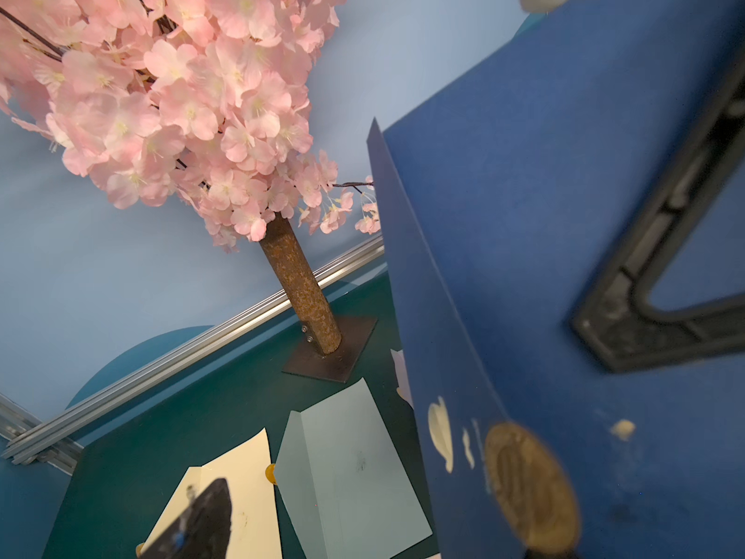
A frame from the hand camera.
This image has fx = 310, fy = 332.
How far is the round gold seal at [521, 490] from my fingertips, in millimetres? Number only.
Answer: 48
